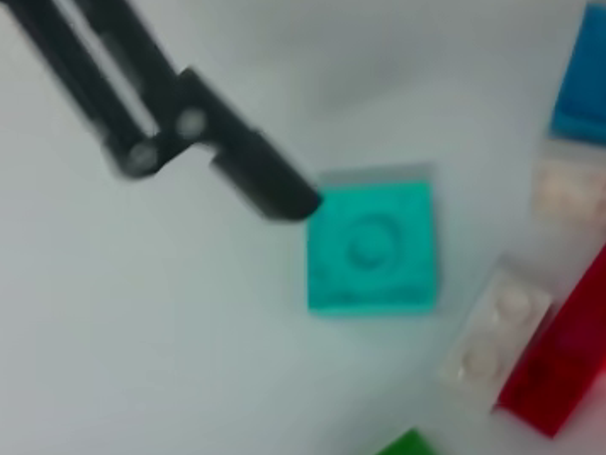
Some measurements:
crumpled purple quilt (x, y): can't see any crumpled purple quilt
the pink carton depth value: not visible
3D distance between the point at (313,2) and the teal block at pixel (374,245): 0.07 m
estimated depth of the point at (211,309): 0.27 m
